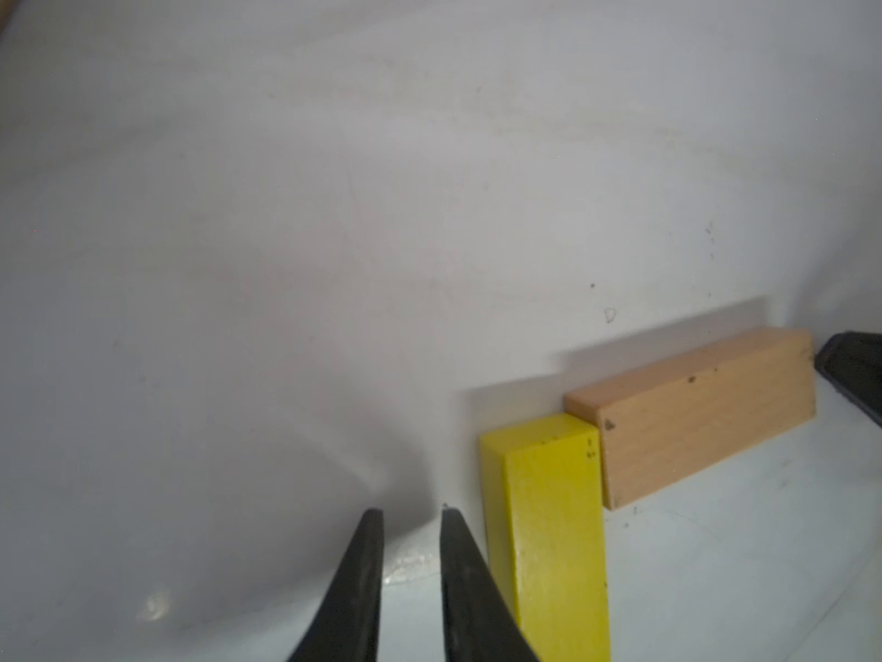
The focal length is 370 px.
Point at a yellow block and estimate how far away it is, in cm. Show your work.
Location: (541, 458)
Edge pixels: (488, 542), (603, 536)
Size in pixels = sqrt((603 - 488)^2 + (542 - 536)^2) = 115 px
Real size: about 3.1 cm
Distance from the camera = focal length * real size / size in pixels = 370 * 3.1 / 115 = 10.0 cm
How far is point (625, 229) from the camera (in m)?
0.11
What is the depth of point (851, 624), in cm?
16.2
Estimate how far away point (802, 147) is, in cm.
13.3
